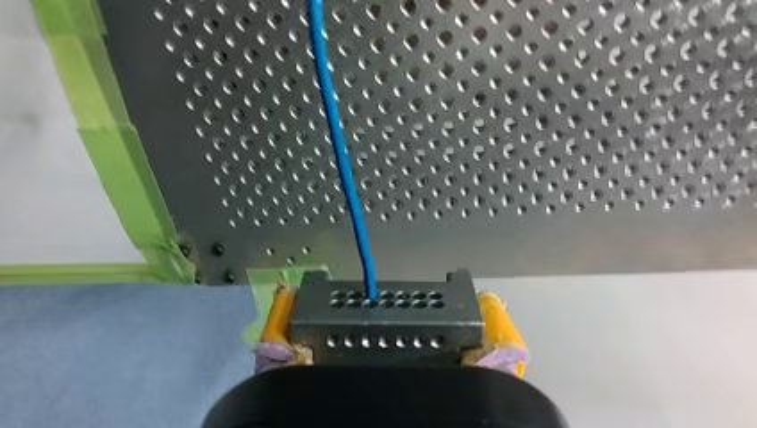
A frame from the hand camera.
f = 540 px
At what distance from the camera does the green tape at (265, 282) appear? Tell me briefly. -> Approximately 46 cm.
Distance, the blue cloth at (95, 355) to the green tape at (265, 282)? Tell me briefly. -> ~27 cm
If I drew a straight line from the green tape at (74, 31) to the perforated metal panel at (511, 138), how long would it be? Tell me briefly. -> Best guess: 29 cm.
